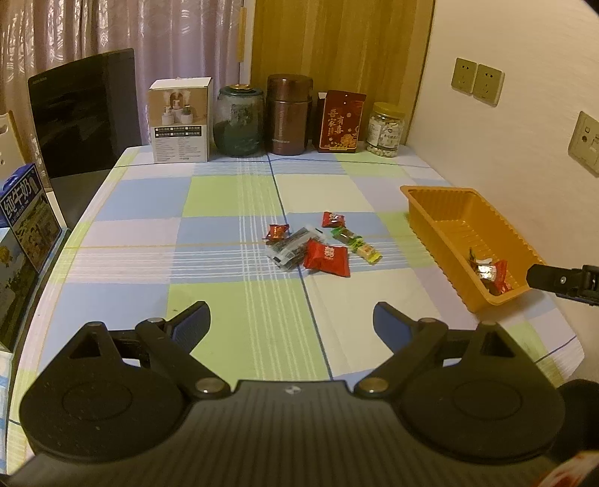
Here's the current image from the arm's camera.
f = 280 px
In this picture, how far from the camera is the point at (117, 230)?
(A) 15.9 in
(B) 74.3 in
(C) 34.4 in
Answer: A
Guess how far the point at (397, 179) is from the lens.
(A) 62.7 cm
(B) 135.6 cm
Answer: A
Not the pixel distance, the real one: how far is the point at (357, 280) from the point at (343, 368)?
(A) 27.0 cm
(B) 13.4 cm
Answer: B
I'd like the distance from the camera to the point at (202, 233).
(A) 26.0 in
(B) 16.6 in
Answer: B
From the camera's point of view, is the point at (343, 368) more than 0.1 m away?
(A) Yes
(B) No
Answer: A
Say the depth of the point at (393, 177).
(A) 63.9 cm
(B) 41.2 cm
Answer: A
